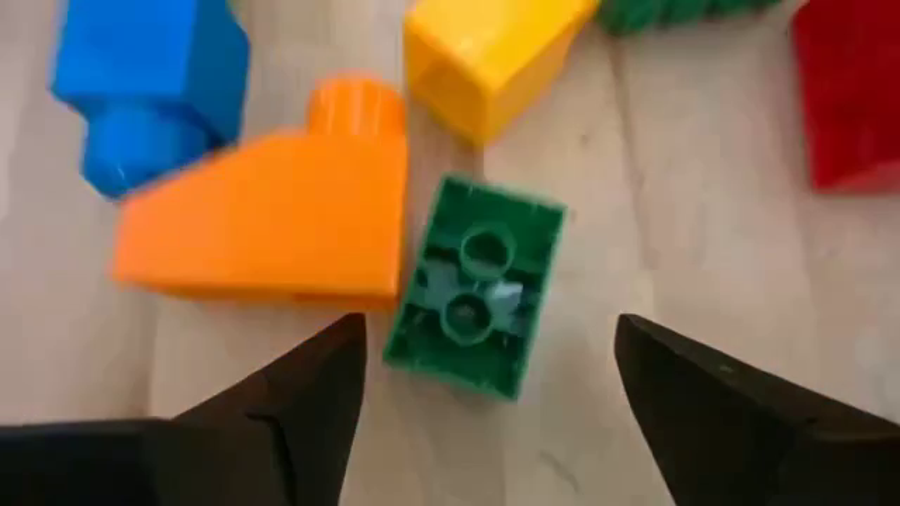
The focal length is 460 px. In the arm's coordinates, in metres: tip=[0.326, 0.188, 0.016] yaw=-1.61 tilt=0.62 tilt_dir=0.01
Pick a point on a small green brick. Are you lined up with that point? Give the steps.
Small green brick: at (477, 286)
Where the gripper would land if lowered vertically: (496, 332)
Offset right in the image ≈ -0.004 m
Offset up in the image ≈ 0.010 m
Image right, in the arm's axes = (cos(yaw), sin(yaw)) = (cos(-1.61), sin(-1.61)) = (-0.039, -0.999)
Image up, in the arm's axes = (-sin(yaw), cos(yaw)) = (0.999, -0.039)
Move = offset right × image right + offset up × image up = -0.004 × (-0.039, -0.999) + 0.010 × (0.999, -0.039) = (0.010, 0.004) m
Goal = tip + move = (0.326, 0.188) + (0.010, 0.004) = (0.336, 0.192) m
Length of the move = √(0.010² + 0.004²) = 0.011 m
Lined up (within 0.02 m)? 0.011 < 0.02, so yes
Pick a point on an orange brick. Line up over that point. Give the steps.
Orange brick: at (274, 217)
Where the gripper would land if lowered vertically: (496, 332)
Offset right in the image ≈ -0.047 m
Offset up in the image ≈ 0.021 m
Image right, in the arm's axes = (cos(yaw), sin(yaw)) = (cos(-1.61), sin(-1.61)) = (-0.039, -0.999)
Image up, in the arm's axes = (-sin(yaw), cos(yaw)) = (0.999, -0.039)
Move = offset right × image right + offset up × image up = -0.047 × (-0.039, -0.999) + 0.021 × (0.999, -0.039) = (0.023, 0.046) m
Goal = tip + move = (0.326, 0.188) + (0.023, 0.046) = (0.349, 0.234) m
Length of the move = √(0.023² + 0.046²) = 0.051 m
Lined up before the move (within 0.02 m)? 0.051 ≥ 0.02, so no
